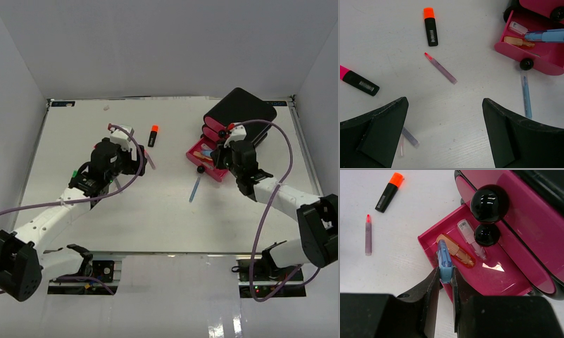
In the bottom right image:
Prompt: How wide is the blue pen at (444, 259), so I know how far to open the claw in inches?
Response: 0.5 inches

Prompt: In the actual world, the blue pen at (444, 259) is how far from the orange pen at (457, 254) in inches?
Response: 3.7 inches

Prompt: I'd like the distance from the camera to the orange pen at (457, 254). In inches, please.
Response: 9.5 inches

